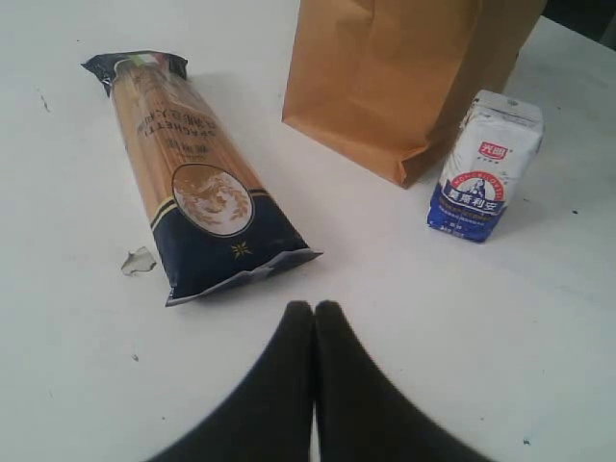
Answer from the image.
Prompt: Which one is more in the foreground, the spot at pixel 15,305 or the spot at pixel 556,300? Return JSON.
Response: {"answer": "spot at pixel 15,305"}

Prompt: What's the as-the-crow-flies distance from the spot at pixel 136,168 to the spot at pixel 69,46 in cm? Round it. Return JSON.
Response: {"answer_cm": 25}

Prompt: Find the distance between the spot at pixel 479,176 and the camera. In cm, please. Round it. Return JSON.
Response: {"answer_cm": 32}

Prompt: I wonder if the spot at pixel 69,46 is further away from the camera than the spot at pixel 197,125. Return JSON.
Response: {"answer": true}

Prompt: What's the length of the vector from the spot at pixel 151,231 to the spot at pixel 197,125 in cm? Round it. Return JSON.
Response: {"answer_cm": 9}

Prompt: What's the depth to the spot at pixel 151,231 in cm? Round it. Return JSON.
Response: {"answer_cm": 33}

